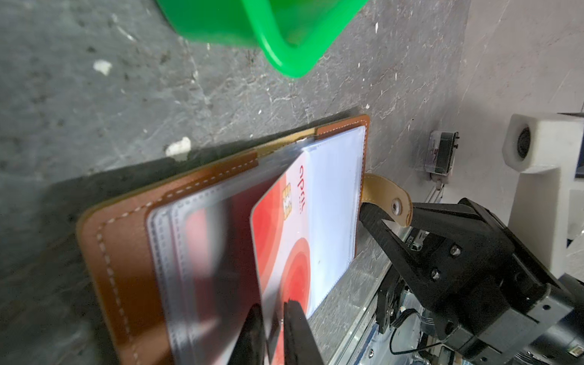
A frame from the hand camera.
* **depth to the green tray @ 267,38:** 4.3 cm
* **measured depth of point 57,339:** 6.0 cm
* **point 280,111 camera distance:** 11.0 cm
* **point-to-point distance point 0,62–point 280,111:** 8.3 cm
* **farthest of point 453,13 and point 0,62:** point 453,13
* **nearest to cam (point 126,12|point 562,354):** point 126,12
